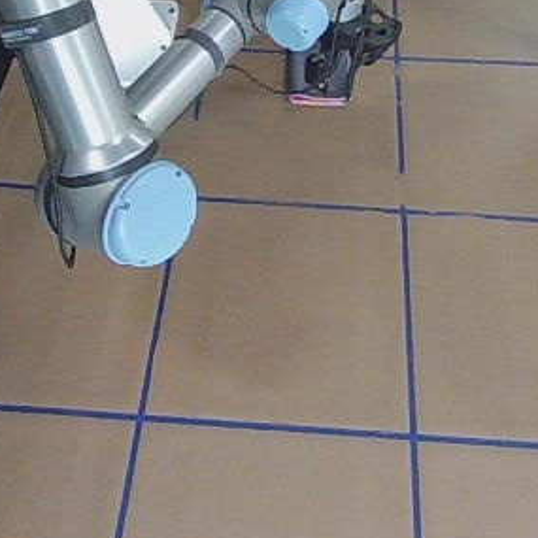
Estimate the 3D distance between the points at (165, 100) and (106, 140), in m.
0.21
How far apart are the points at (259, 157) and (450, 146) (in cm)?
36.3
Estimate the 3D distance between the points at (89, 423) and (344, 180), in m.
0.60
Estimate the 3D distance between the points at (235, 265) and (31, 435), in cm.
40.4
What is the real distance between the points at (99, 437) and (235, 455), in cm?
19.9
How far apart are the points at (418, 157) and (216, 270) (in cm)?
44.4
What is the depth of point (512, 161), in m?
1.30
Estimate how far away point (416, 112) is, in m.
1.38
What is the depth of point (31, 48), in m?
0.67
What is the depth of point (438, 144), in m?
1.33
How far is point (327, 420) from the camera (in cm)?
101.7
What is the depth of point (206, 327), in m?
1.11
